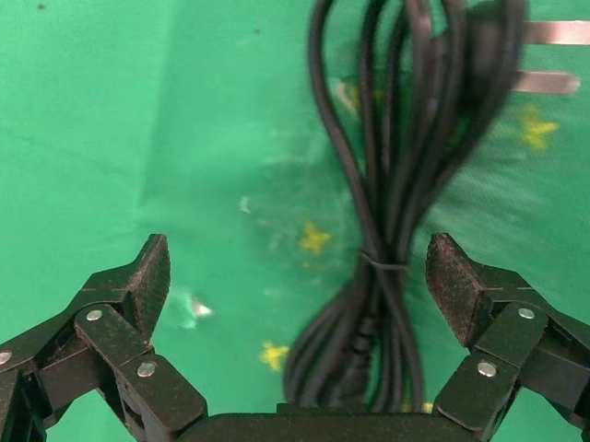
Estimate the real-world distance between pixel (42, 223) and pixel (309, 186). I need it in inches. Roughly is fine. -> roughly 6 in
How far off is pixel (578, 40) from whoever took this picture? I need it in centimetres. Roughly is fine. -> roughly 18 cm
